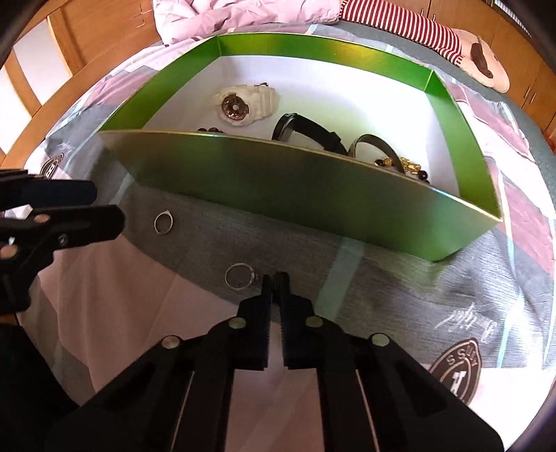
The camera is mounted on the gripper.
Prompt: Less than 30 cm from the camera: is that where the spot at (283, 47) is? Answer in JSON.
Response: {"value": true}

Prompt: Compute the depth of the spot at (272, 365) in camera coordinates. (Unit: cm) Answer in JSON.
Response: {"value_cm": 11.1}

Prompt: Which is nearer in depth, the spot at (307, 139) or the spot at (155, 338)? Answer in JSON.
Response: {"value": "spot at (155, 338)"}

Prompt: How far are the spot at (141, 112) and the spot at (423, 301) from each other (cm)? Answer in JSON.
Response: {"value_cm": 27.2}

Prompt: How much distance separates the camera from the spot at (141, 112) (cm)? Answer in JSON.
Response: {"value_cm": 14.8}

